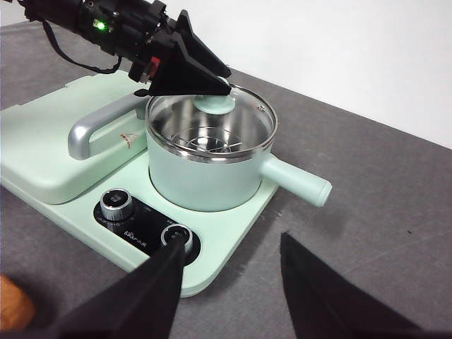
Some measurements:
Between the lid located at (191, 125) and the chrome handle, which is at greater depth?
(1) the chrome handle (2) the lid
2
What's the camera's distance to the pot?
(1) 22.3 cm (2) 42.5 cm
2
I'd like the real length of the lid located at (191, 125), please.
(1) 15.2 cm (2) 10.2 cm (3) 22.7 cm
1
